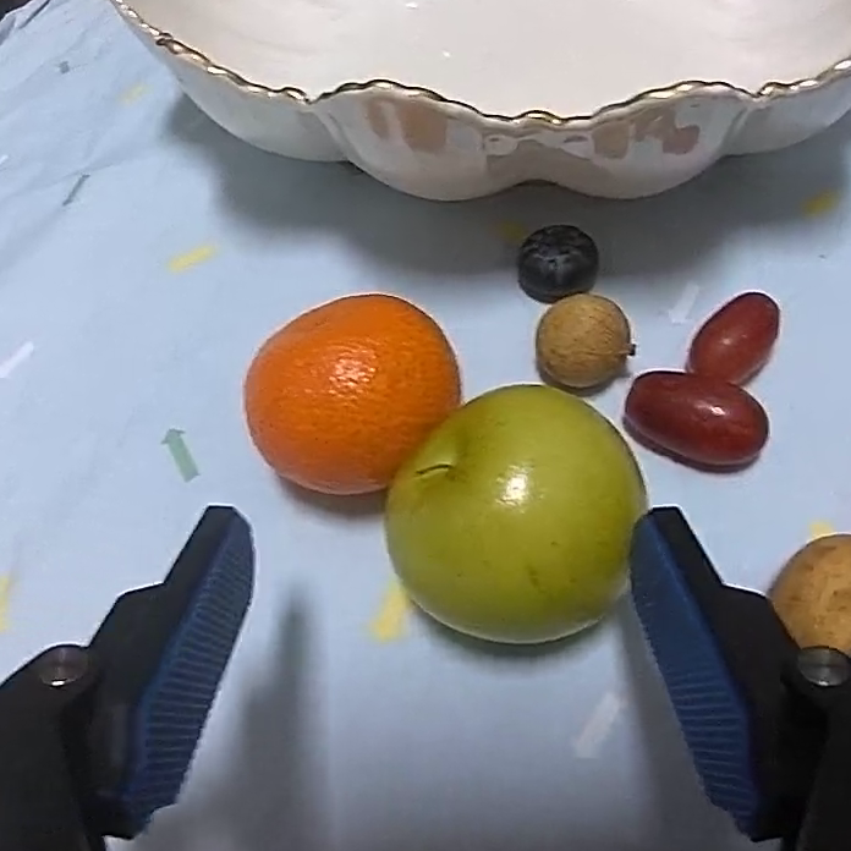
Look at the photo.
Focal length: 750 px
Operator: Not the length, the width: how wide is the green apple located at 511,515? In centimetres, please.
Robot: 4.5
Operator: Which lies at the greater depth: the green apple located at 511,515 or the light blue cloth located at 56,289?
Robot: light blue cloth
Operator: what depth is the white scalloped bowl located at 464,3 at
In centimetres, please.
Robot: 29.5
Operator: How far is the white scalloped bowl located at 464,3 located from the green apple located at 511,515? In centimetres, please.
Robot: 24.3
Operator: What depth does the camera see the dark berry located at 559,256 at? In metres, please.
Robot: 0.192
